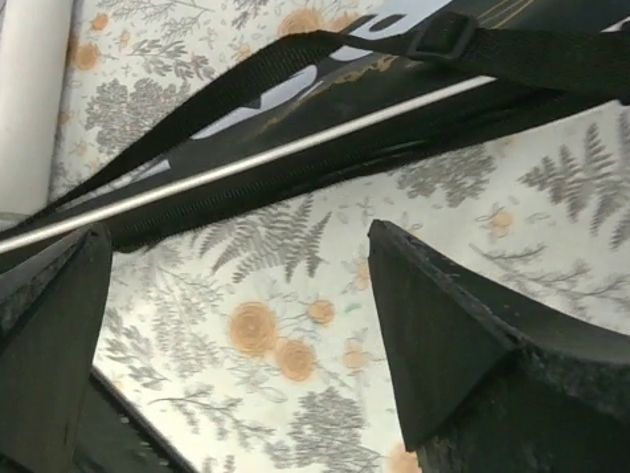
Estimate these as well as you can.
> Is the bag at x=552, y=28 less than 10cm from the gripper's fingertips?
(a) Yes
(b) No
b
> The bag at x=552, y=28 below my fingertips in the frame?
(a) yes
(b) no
b
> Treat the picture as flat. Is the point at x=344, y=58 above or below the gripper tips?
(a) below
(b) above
b
